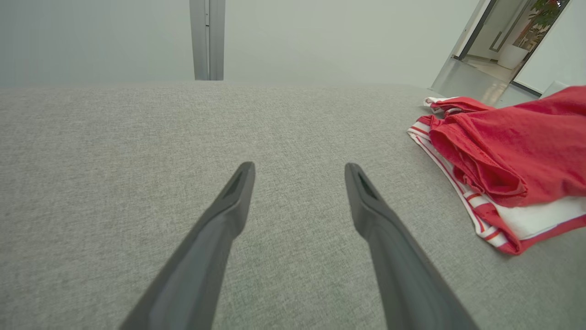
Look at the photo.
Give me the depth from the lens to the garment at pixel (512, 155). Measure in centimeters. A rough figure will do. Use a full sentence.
Looking through the camera, the garment at pixel (512, 155) is about 23 cm away.
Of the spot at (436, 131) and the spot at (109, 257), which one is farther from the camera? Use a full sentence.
Between the spot at (436, 131) and the spot at (109, 257), the one that lies farther from the camera is the spot at (436, 131).
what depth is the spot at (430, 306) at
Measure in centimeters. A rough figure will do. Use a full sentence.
The image puts the spot at (430, 306) at a depth of 5 cm.
